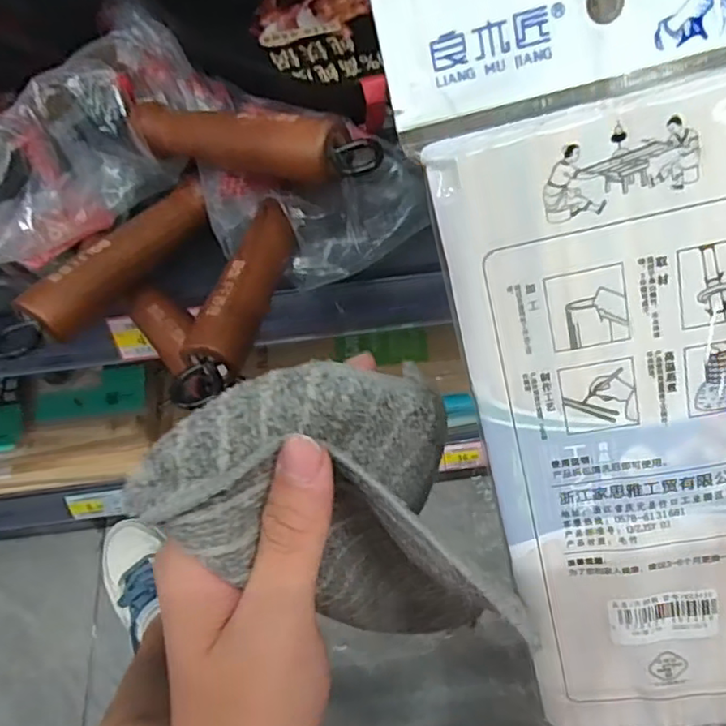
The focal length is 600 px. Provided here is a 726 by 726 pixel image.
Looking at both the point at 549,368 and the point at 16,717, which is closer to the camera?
the point at 549,368

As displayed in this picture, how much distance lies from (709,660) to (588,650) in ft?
0.151

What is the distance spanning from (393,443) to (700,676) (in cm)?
15.2

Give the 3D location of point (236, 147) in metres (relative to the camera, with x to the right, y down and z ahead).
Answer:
(-0.070, -0.122, 0.388)

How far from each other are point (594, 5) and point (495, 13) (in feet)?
0.083

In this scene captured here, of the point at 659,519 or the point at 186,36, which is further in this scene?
the point at 186,36

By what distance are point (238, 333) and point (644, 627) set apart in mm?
241

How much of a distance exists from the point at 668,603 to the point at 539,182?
0.513 ft

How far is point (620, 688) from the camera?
8.68 inches

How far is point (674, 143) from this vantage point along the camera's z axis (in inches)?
6.40

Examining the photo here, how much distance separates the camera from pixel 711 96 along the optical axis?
0.158 metres

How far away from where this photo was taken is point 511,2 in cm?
17.0

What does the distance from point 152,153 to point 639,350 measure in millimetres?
341

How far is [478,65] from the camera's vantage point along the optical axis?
176mm

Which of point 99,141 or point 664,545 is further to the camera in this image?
point 99,141

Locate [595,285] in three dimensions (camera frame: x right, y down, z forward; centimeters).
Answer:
(7.1, -2.2, 17.8)

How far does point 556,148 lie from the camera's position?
0.560ft

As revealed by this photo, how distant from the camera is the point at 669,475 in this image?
0.188 meters

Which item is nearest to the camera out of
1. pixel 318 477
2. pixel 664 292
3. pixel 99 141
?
pixel 664 292

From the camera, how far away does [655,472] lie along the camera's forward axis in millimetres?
188

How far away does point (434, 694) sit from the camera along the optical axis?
0.721m

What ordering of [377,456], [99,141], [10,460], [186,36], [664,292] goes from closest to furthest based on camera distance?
[664,292] → [377,456] → [99,141] → [186,36] → [10,460]

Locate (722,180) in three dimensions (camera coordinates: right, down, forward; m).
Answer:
(0.098, -0.048, 0.162)
